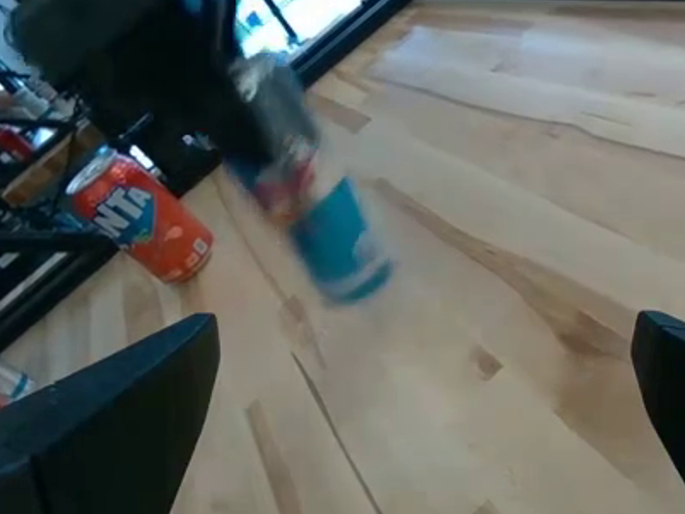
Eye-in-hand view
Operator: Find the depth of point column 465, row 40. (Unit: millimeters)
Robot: That's 540 millimeters.
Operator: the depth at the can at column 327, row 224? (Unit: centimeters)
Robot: The can at column 327, row 224 sits about 28.2 centimeters away.
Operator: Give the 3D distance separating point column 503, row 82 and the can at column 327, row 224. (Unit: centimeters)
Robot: Best guess: 24.3 centimeters.
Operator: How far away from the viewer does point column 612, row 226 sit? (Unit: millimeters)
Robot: It's 281 millimeters away.
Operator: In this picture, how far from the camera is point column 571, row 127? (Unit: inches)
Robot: It's roughly 13.9 inches from the lens.
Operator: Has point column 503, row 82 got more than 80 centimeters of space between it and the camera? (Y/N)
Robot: N.
